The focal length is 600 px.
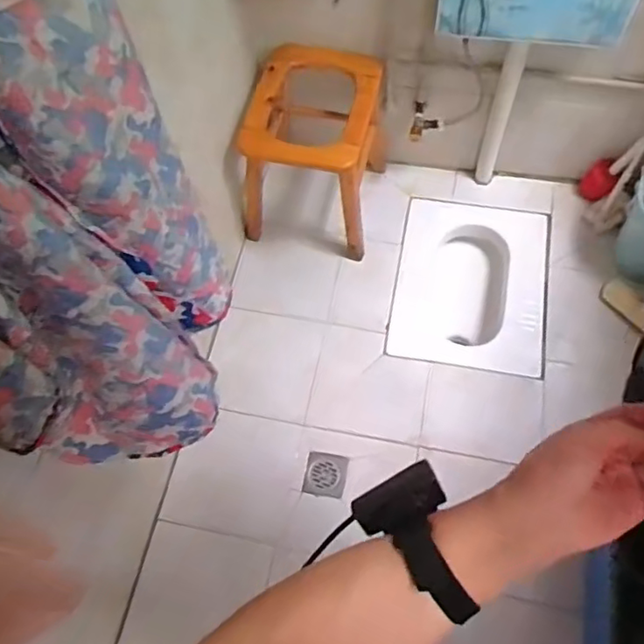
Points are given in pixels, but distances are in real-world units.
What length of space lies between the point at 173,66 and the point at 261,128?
14.79 inches

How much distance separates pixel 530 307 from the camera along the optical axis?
157.2cm

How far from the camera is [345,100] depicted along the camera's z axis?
5.066 feet

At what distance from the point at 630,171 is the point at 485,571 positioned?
140.3 cm

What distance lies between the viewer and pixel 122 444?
79.8 cm

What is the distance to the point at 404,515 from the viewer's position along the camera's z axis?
1.390 feet

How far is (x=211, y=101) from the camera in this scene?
1280mm

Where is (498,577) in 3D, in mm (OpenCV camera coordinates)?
(116, 169, 395)

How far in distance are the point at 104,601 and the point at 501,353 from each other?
3.497 feet

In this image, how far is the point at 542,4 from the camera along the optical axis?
118.8 centimetres

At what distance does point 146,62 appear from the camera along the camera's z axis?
1.017 m

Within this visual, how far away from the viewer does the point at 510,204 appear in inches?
67.82

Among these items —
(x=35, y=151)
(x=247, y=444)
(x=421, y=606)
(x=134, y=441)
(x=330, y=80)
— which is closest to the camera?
(x=421, y=606)

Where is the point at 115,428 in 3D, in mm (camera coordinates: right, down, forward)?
(-271, 139, 785)

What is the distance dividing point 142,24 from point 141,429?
2.145 feet

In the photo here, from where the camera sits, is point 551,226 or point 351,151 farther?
point 551,226

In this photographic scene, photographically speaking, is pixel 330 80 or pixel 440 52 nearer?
pixel 440 52

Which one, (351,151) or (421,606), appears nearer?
(421,606)

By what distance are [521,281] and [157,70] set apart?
1.047m

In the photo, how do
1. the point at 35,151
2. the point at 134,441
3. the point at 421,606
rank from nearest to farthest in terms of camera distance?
the point at 421,606
the point at 35,151
the point at 134,441

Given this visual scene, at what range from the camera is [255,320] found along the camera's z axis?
1.518 m

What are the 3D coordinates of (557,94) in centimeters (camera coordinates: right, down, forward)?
(59.5, -57.3, 151.1)

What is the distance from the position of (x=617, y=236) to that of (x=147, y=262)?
1337mm
